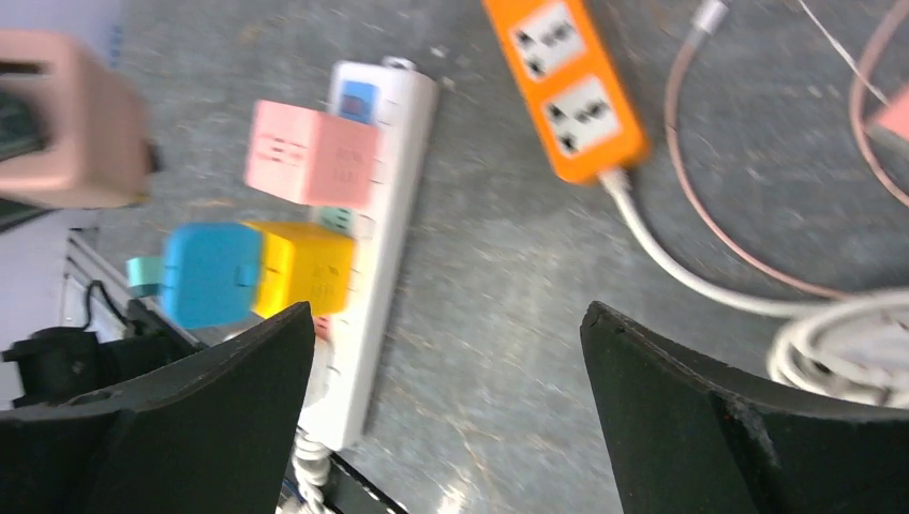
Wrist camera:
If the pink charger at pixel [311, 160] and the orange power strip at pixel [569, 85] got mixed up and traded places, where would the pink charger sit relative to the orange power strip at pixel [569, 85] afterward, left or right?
right
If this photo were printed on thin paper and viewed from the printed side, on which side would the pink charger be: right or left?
left
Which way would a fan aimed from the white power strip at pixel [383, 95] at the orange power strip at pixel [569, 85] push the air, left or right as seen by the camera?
right
